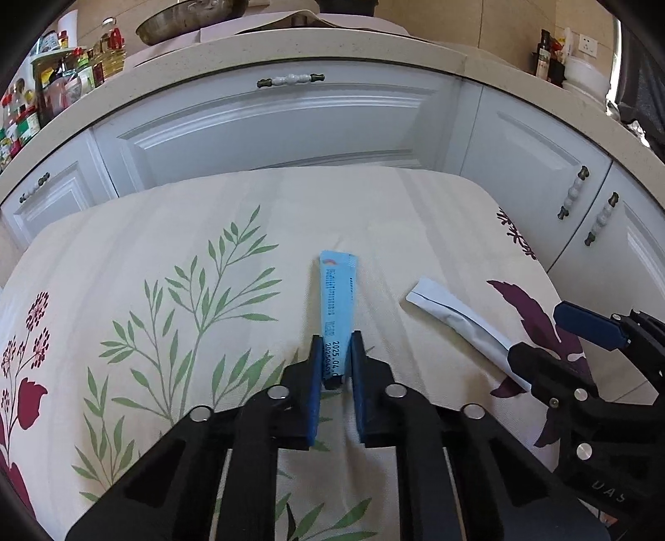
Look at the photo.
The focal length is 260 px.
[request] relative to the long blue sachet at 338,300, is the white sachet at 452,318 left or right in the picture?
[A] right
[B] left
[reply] A
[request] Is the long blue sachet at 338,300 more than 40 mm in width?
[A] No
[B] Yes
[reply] A
